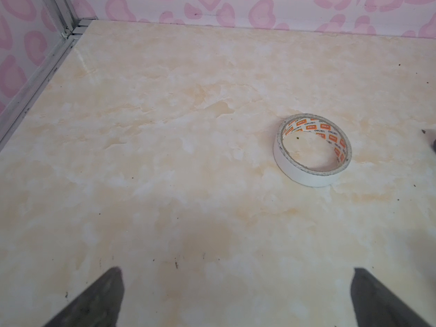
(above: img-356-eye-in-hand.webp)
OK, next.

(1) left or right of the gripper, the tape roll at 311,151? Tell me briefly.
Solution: Right, as far as I can tell.
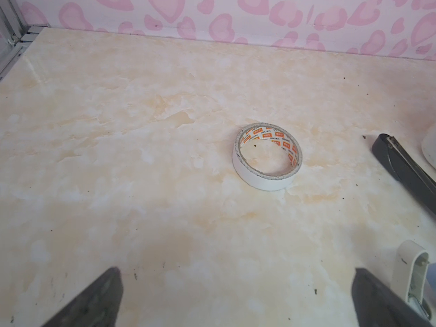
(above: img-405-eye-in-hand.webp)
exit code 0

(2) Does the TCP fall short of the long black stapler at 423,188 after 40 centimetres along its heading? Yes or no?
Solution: No
